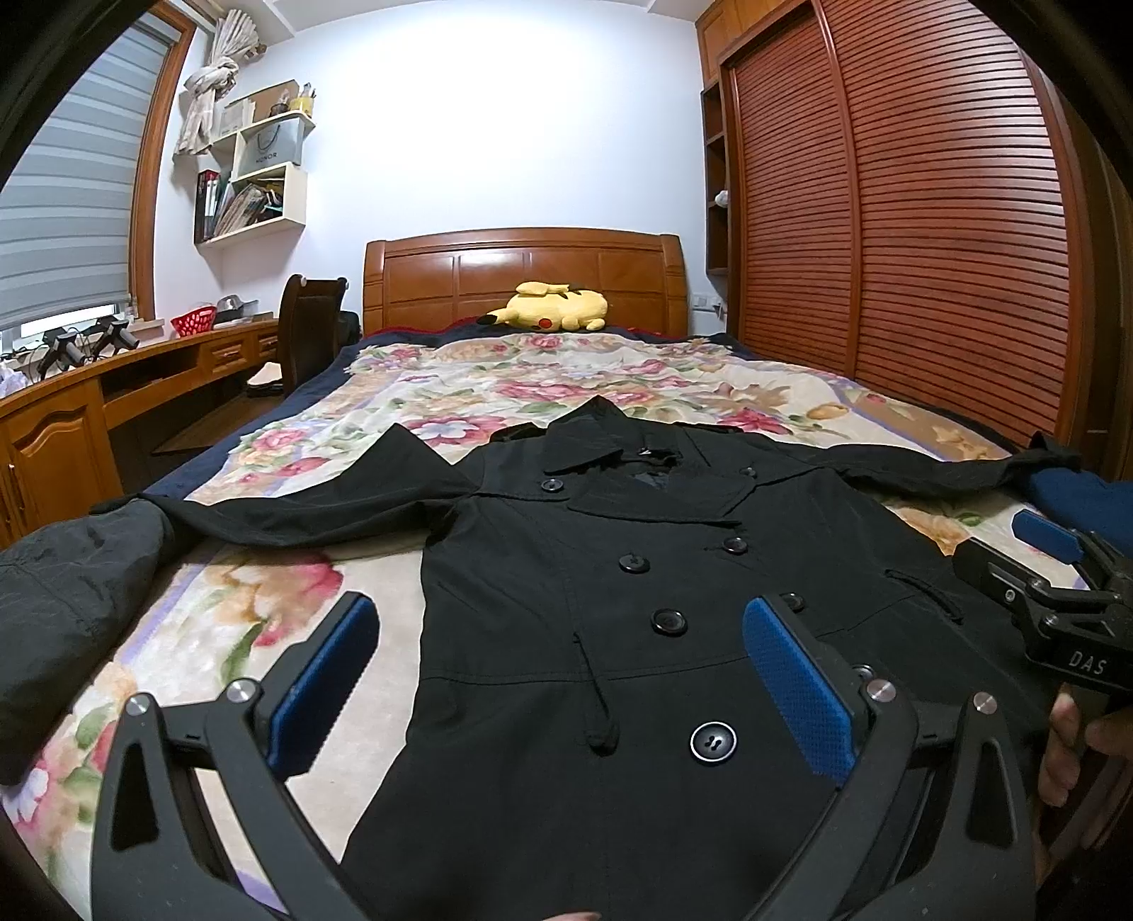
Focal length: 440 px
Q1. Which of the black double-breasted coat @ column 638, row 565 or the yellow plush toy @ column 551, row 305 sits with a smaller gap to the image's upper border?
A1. the yellow plush toy

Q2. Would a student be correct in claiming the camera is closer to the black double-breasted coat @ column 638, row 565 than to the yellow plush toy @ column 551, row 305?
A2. yes

